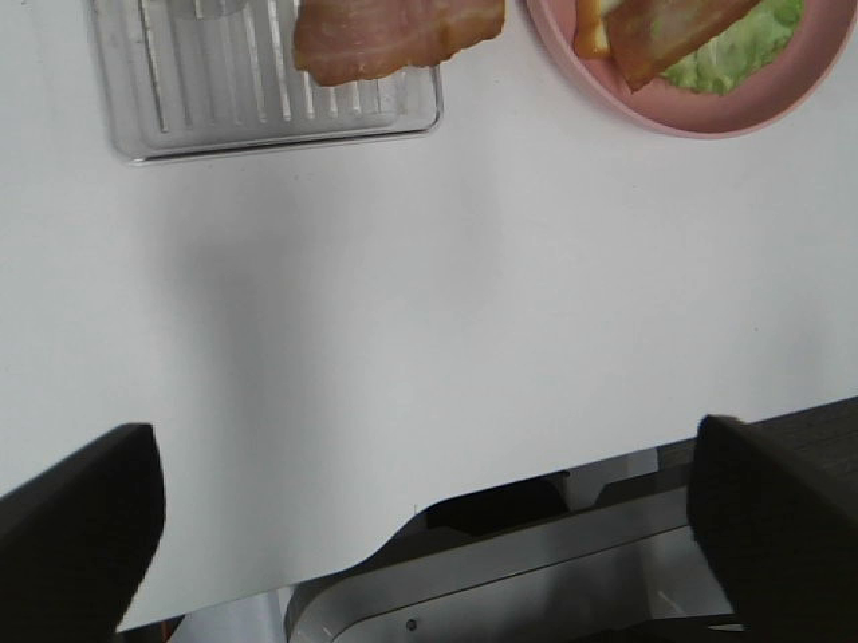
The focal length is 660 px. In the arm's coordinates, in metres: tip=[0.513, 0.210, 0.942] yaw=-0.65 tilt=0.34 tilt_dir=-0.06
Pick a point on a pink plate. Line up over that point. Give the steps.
Pink plate: pixel (672, 110)
Where the gripper would land: (294, 281)
Error right in the picture ≈ 0.195 m
Error up in the picture ≈ 0.088 m
Picture right, in the arm's axes = (cos(yaw), sin(yaw)) = (cos(-0.65), sin(-0.65)) = (0.796, -0.605)
Picture up, in the arm's axes = (-sin(yaw), cos(yaw)) = (0.605, 0.796)
Move = error right × picture right + error up × picture up = 0.195 × (0.796, -0.605) + 0.088 × (0.605, 0.796) = (0.208, -0.048) m
Target = tip + move = (0.513, 0.210) + (0.208, -0.048) = (0.721, 0.162) m
Distance to move = √(0.208² + (-0.048)²) = 0.213 m
Already lined up (within 0.02 m)? 0.213 ≥ 0.02, so no
